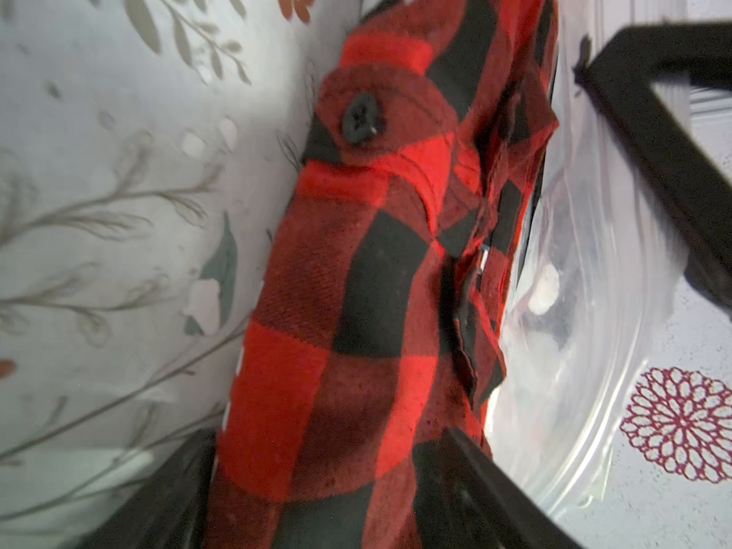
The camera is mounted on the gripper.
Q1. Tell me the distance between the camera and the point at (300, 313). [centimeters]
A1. Approximately 7.5 centimetres.

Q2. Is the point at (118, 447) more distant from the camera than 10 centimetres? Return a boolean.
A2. false

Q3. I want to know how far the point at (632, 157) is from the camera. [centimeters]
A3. It's 9.2 centimetres away.

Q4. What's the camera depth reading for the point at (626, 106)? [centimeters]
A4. It's roughly 9.2 centimetres from the lens.

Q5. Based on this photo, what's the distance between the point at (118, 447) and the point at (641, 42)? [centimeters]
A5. 17.0 centimetres

